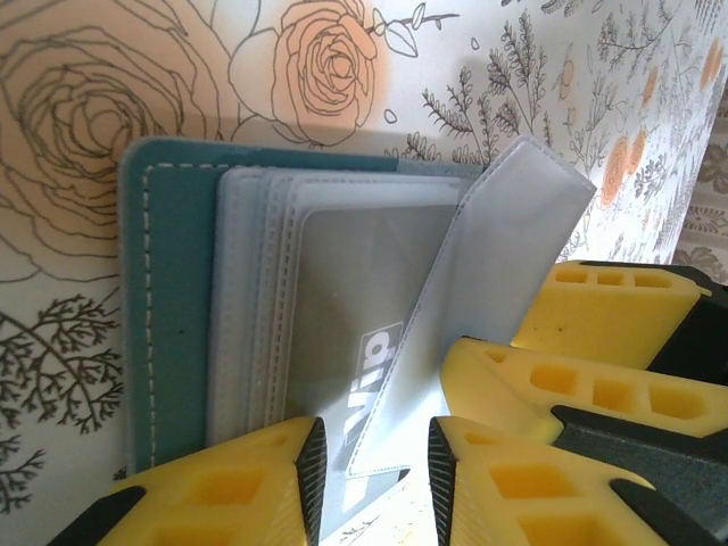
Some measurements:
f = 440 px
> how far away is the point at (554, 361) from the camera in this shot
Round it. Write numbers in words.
eleven centimetres
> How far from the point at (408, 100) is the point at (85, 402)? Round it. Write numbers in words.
nine centimetres
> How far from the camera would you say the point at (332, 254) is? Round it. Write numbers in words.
eight centimetres
